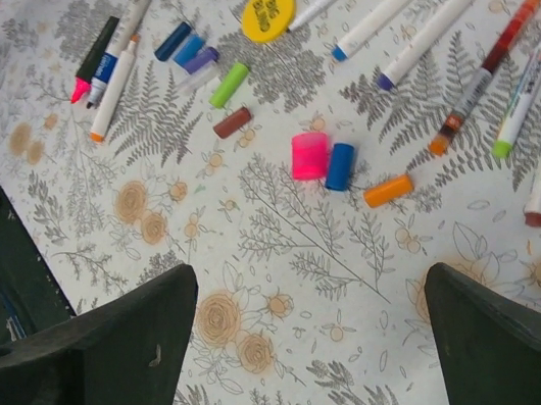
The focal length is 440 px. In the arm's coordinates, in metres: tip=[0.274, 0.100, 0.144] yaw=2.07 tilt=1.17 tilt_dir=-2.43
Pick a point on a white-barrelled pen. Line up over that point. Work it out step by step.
White-barrelled pen: at (538, 209)
Where the gripper would land: (413, 297)
Gap right in the picture ~ 0.074 m
Gap up in the picture ~ 0.046 m
Picture right, in the arm's axes = (cos(yaw), sin(yaw)) = (cos(2.07), sin(2.07)) = (-0.479, 0.878)
Picture up, in the arm's axes = (-sin(yaw), cos(yaw)) = (-0.878, -0.479)
Move = gap right * picture right + gap up * picture up = 0.074 * (-0.479, 0.878) + 0.046 * (-0.878, -0.479) = (-0.076, 0.043) m
Target = tip + move = (0.274, 0.100) + (-0.076, 0.043) = (0.198, 0.143) m
Distance to move = sqrt((-0.076)**2 + 0.043**2) = 0.087 m
Lined up before moving (within 0.02 m)? 0.087 >= 0.02, so no
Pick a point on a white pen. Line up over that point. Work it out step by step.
White pen: at (351, 43)
Where the gripper would land: (413, 297)
Gap right in the picture ~ -0.030 m
Gap up in the picture ~ 0.181 m
Picture right, in the arm's axes = (cos(yaw), sin(yaw)) = (cos(2.07), sin(2.07)) = (-0.479, 0.878)
Picture up, in the arm's axes = (-sin(yaw), cos(yaw)) = (-0.878, -0.479)
Move = gap right * picture right + gap up * picture up = -0.030 * (-0.479, 0.878) + 0.181 * (-0.878, -0.479) = (-0.145, -0.113) m
Target = tip + move = (0.274, 0.100) + (-0.145, -0.113) = (0.129, -0.013) m
Distance to move = sqrt((-0.145)**2 + (-0.113)**2) = 0.184 m
Lined up before moving (within 0.02 m)? 0.184 >= 0.02, so no
